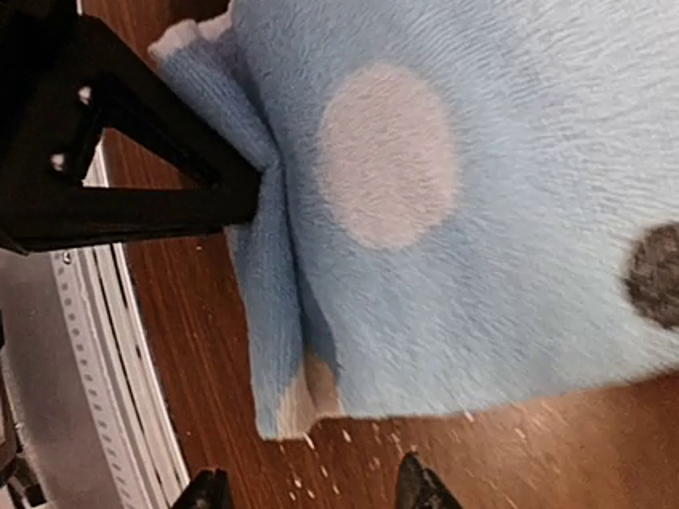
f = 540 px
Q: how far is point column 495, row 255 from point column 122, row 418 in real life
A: 28.3 cm.
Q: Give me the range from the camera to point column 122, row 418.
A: 31.5 cm.
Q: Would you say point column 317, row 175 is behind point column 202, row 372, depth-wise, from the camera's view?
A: No.
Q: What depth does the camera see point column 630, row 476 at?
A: 11.2 cm.
